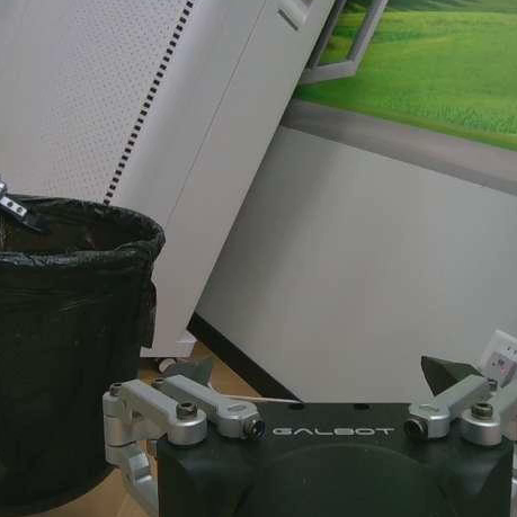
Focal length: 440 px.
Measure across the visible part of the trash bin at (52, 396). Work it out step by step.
Real span ~ 32.4 cm
Edges: (52, 199), (52, 506)
Apparent span = 506 - 199 = 307 px
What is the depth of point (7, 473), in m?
0.390
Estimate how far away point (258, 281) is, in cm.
125.3
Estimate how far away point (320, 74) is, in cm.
123.6
